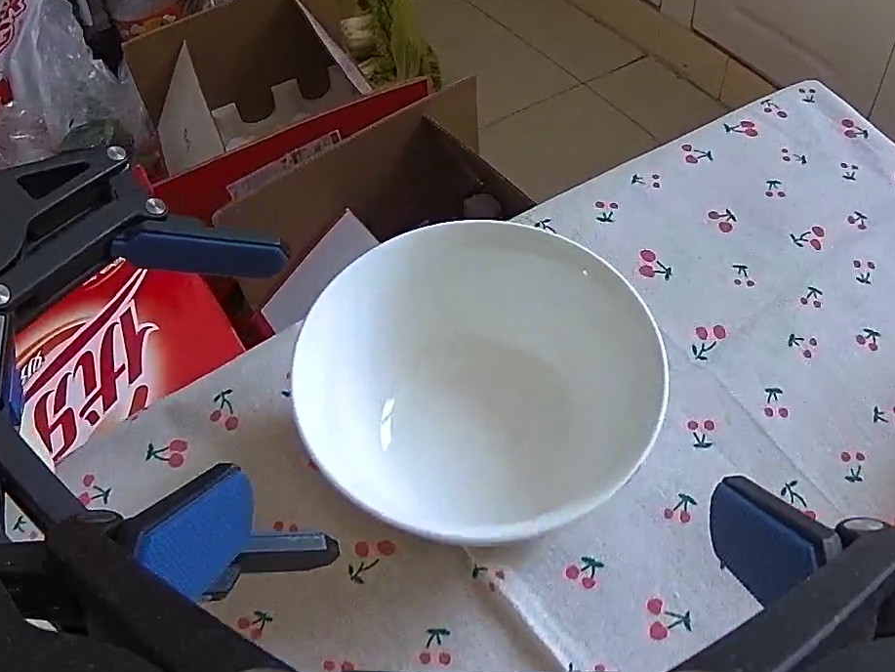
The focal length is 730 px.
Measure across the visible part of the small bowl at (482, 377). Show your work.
Real size ≈ 11.1 cm
Edges: (309, 315), (650, 448)
Size in pixels = √((650 − 309)² + (448 − 315)²) = 366 px
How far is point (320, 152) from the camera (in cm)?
64.4
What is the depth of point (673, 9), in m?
1.199
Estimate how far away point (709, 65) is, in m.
1.189
